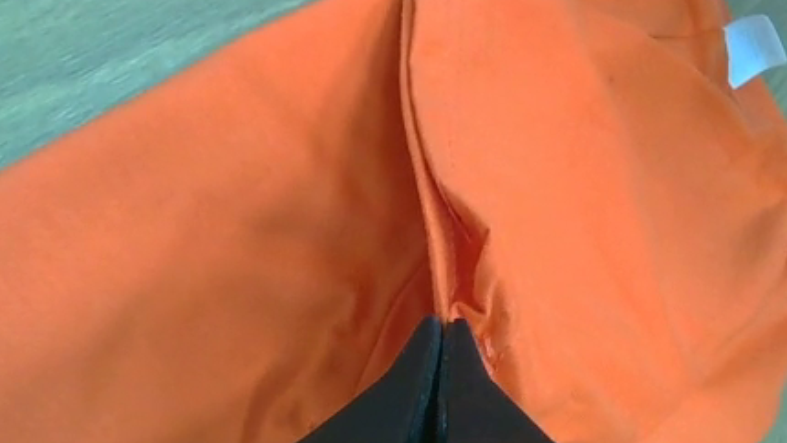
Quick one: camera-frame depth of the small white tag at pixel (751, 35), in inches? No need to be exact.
Around 12 inches.
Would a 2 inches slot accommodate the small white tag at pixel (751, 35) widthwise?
Yes.
